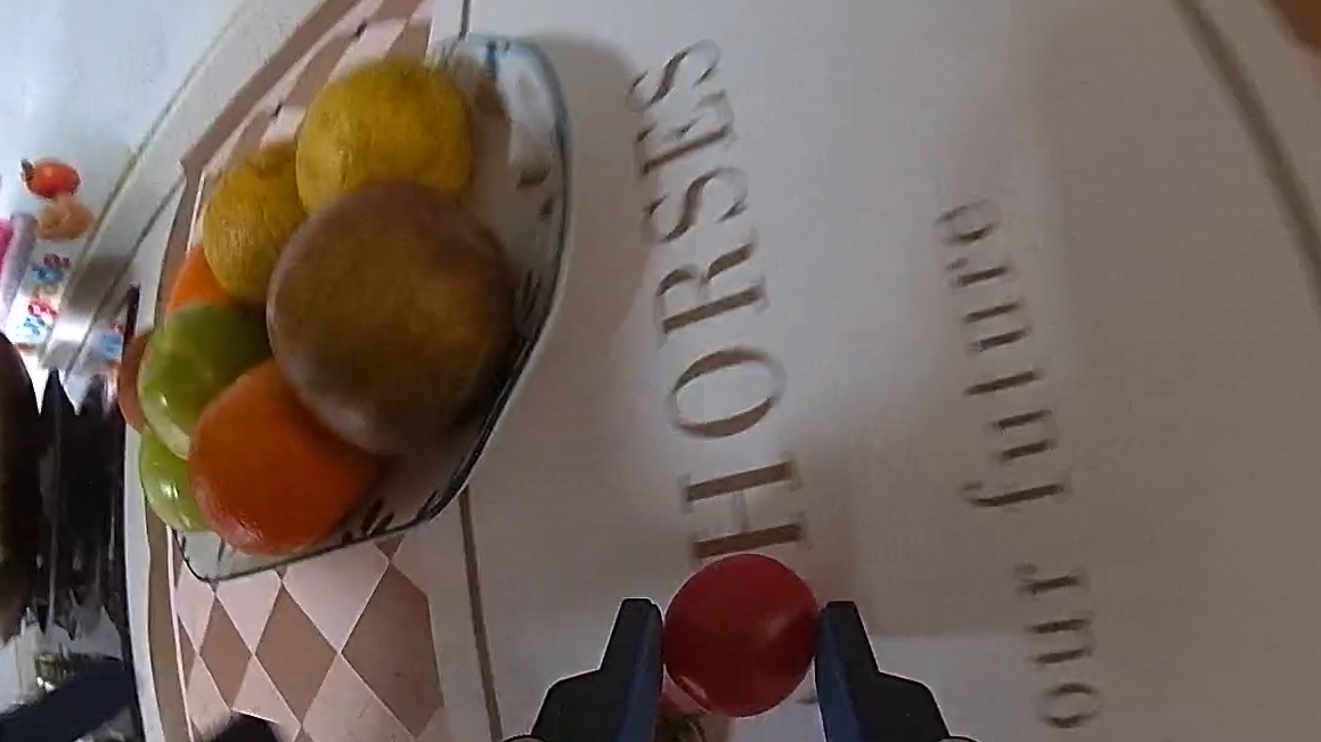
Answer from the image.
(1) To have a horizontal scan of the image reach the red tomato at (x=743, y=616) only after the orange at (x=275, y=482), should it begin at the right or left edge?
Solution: Left
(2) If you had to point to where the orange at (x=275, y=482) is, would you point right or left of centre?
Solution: Left
